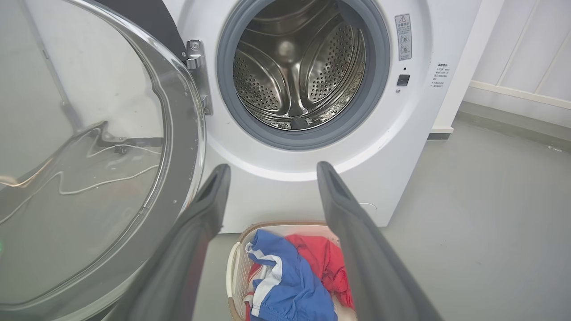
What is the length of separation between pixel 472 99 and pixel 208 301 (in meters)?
2.112

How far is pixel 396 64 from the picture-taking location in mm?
429

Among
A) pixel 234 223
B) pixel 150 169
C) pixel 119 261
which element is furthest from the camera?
pixel 234 223

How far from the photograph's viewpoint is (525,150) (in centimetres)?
114.2

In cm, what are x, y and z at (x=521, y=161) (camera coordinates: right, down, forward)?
(120.9, 3.5, 105.7)

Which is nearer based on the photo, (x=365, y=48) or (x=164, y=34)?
(x=164, y=34)

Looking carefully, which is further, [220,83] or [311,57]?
[311,57]

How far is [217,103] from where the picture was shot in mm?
449

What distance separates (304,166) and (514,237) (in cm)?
76.8

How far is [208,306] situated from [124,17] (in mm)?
583

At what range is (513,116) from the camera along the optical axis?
1.432 meters

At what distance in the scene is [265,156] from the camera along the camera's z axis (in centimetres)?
52.5

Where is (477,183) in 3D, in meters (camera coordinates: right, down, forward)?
(0.834, 0.126, 0.914)

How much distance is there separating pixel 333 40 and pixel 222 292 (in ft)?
2.697

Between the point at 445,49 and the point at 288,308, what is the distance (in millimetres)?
576

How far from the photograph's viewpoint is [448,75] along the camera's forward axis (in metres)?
0.428

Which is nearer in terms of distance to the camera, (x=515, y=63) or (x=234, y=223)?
(x=234, y=223)

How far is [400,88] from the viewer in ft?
1.495

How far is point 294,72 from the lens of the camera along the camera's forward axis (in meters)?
0.787

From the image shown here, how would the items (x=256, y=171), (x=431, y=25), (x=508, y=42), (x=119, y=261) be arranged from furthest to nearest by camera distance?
1. (x=508, y=42)
2. (x=256, y=171)
3. (x=431, y=25)
4. (x=119, y=261)

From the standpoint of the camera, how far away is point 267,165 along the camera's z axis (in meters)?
0.539

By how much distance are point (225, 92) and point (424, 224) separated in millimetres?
764

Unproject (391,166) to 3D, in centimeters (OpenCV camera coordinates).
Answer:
(26.8, 3.0, 54.8)
